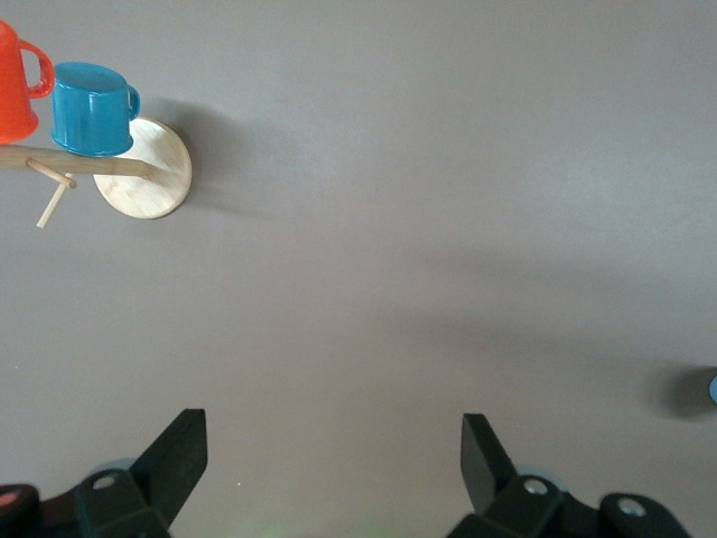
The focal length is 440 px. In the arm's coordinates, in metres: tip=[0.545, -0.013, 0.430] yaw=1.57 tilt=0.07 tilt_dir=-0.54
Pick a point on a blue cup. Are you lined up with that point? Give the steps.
Blue cup: pixel (95, 105)
Going straight down, the gripper lands at: (365, 273)
Error right in the image ≈ -0.253 m
Error up in the image ≈ 0.190 m
Image right, in the arm's axes = (cos(yaw), sin(yaw)) = (cos(1.57), sin(1.57)) = (0.001, 1.000)
Image up, in the arm's axes = (-sin(yaw), cos(yaw)) = (-1.000, 0.001)
Move = error right · image right + error up · image up = -0.253 · (0.001, 1.000) + 0.190 · (-1.000, 0.001) = (-0.190, -0.253) m
Goal = tip + move = (0.545, -0.013) + (-0.190, -0.253) = (0.355, -0.266) m
Length of the move = √((-0.190)² + (-0.253)²) = 0.316 m
Lined up (within 0.02 m)? 0.316 ≥ 0.02, so no
